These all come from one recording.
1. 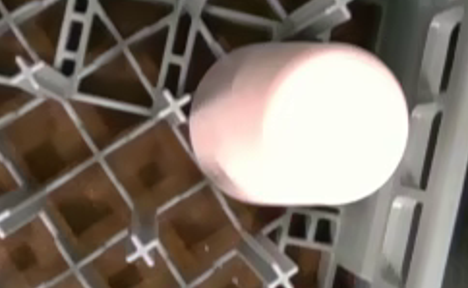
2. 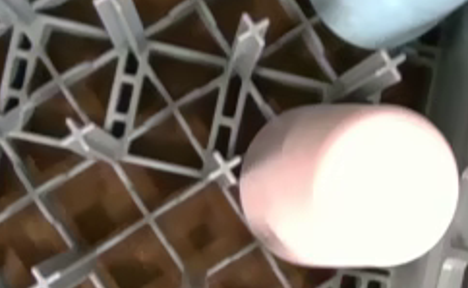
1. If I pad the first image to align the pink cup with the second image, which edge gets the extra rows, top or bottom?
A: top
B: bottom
A
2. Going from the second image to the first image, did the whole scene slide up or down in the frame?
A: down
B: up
B
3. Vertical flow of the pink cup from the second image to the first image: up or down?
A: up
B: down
A
